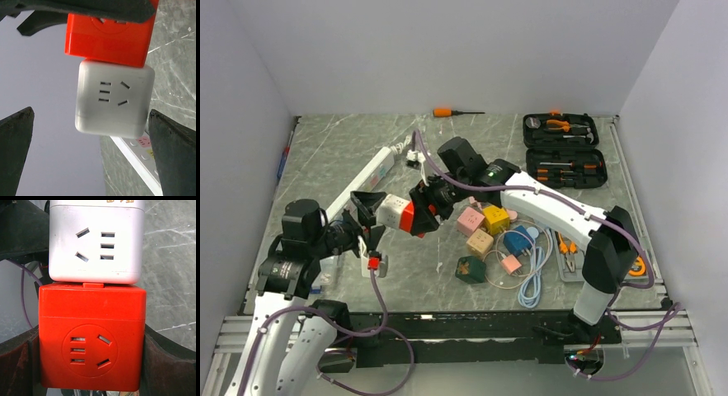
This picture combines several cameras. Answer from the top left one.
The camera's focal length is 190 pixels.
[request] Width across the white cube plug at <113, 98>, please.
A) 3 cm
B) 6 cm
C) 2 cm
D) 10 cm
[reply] B
